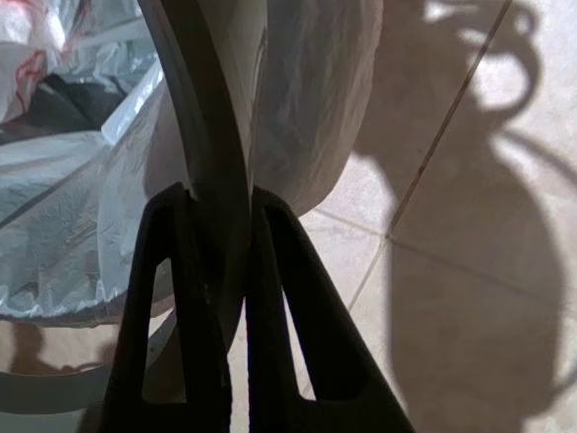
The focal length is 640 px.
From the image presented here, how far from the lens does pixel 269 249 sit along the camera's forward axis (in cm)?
11.2

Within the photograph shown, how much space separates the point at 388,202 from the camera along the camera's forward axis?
0.485m

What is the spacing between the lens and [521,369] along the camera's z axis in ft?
1.714

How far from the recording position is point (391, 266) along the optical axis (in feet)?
1.659

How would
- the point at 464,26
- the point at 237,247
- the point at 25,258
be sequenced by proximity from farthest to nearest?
the point at 464,26, the point at 25,258, the point at 237,247

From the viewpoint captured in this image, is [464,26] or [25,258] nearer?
[25,258]

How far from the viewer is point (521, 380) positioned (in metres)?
0.526

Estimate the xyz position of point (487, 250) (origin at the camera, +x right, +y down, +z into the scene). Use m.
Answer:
(0.138, 0.025, 0.488)

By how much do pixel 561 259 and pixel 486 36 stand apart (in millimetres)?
165

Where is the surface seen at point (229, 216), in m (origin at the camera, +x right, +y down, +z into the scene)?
(-0.011, 0.000, 0.111)

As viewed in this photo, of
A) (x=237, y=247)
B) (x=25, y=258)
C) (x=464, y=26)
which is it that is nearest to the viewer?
(x=237, y=247)

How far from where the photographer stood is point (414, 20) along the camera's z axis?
1.421ft

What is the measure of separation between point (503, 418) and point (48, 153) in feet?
1.408

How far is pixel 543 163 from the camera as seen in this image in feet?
1.503

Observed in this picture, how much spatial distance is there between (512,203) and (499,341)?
0.114m

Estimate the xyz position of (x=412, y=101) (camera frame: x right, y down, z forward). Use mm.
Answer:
(80, -77, 454)

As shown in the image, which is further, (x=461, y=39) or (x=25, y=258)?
(x=461, y=39)

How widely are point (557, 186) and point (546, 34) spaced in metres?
0.101

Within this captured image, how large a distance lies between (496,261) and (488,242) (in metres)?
0.016

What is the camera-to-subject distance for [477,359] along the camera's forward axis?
526 mm

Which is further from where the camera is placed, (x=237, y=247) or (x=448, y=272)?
(x=448, y=272)

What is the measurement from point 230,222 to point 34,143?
0.207 meters

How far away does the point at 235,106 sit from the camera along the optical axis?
105 mm
